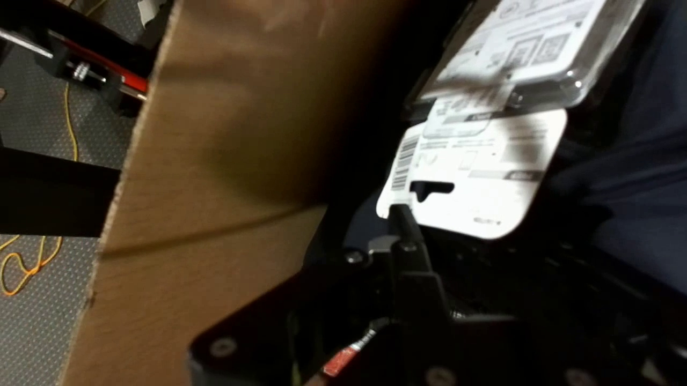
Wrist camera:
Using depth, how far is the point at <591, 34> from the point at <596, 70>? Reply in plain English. Just about 0.5 inches.
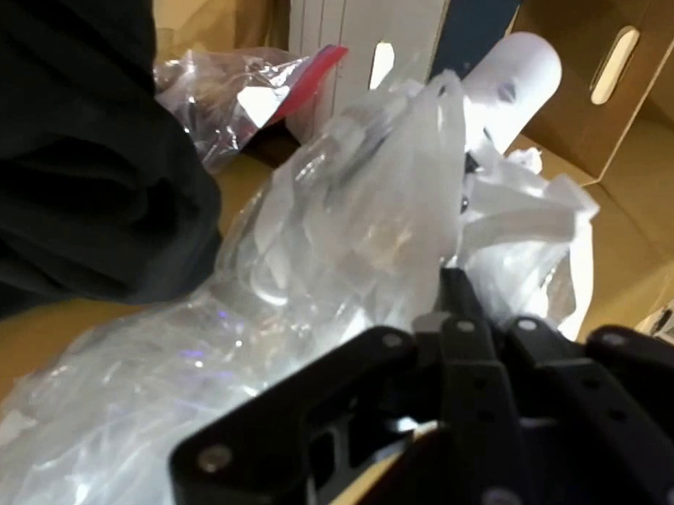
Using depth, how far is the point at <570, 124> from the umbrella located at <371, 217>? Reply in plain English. Just about 27.5 inches.
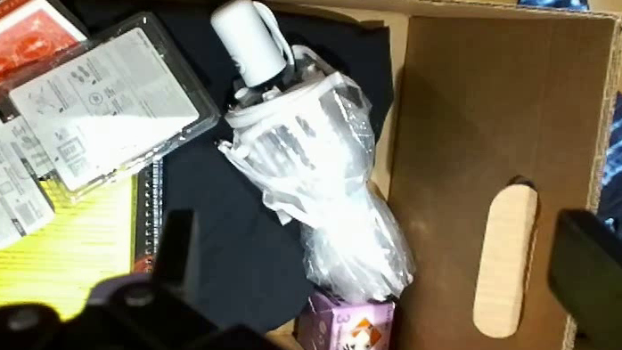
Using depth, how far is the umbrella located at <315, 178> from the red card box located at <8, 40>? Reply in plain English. Just about 9.4 inches.
